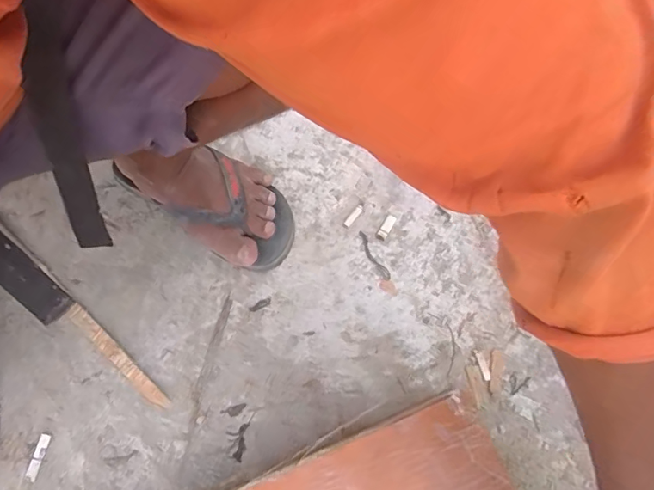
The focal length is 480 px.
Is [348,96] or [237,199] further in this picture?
[237,199]

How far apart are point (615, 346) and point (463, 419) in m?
0.225

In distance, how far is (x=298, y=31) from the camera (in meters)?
0.115

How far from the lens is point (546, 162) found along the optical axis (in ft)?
0.524

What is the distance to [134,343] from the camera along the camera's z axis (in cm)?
49.4

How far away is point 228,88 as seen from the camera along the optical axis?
25.7 cm

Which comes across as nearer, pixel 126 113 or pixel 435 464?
pixel 126 113

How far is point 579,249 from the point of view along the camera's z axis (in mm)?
173

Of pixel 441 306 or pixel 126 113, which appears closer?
pixel 126 113

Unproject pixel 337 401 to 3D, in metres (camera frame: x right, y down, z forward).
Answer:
(0.010, 0.153, 0.474)

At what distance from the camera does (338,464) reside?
1.233ft

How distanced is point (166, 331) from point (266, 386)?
0.394 feet

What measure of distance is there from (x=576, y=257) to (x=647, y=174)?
3.8 cm

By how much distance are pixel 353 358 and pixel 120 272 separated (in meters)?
0.273

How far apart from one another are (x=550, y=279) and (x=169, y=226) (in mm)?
450

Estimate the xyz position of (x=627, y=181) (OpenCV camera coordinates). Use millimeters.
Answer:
(91, -19, 151)

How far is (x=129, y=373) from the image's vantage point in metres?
0.471

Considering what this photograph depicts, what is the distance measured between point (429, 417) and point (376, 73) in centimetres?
32.9

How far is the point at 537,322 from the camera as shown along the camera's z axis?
8.35 inches

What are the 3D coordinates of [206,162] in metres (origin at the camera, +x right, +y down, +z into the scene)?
(-0.131, -0.090, 0.519)

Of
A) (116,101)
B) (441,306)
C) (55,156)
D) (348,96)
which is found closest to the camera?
(348,96)

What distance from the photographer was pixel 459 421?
15.42 inches

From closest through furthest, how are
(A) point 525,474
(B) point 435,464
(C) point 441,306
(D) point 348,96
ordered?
(D) point 348,96 → (B) point 435,464 → (A) point 525,474 → (C) point 441,306
